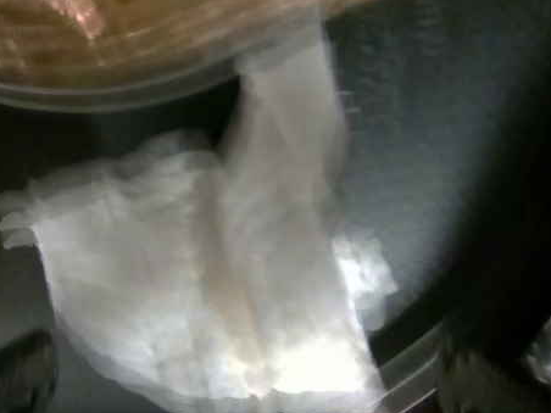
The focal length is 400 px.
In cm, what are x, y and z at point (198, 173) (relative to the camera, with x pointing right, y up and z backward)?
(-2.5, 1.1, -12.7)

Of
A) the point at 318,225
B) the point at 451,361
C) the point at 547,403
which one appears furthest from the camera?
the point at 318,225

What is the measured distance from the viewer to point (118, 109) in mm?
120

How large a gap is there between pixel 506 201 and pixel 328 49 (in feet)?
0.28

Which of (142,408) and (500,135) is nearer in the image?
(500,135)

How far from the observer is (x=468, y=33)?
127 mm

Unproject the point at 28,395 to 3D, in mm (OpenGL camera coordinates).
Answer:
(-52, -40, -79)

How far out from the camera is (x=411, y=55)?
0.417 ft

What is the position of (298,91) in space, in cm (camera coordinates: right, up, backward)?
(0.7, 3.6, -12.6)

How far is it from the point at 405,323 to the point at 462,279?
0.092ft

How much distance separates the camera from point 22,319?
0.14 m

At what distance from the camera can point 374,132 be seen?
13.5 centimetres

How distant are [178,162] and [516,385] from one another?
102 mm

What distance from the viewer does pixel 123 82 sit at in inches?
4.55

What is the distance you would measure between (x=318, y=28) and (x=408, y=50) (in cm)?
3.0

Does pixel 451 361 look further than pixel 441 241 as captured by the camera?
No

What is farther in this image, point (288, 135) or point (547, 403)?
point (288, 135)

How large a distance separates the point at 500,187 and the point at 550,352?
87mm

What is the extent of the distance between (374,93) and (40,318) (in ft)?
0.48

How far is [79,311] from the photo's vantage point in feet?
0.46

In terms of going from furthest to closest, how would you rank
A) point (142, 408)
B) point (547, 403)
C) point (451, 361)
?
1. point (142, 408)
2. point (451, 361)
3. point (547, 403)

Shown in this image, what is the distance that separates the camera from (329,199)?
5.52 inches

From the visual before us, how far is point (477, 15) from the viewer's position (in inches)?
4.93
